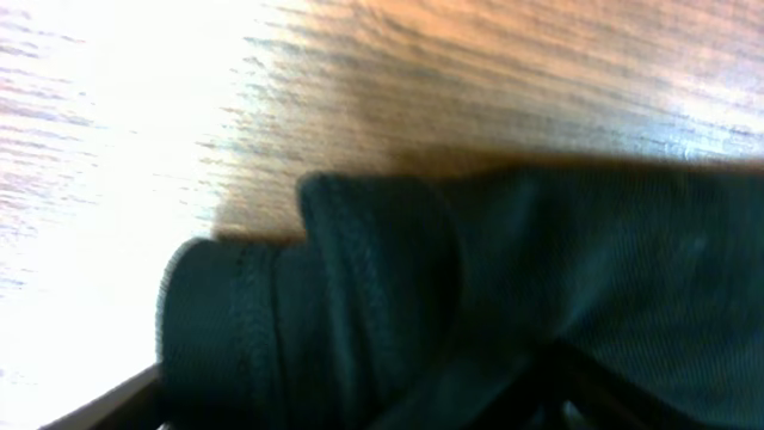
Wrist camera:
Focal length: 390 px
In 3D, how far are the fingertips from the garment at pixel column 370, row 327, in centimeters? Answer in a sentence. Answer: The straight-line distance between the gripper tips and the garment is 2.3 cm.
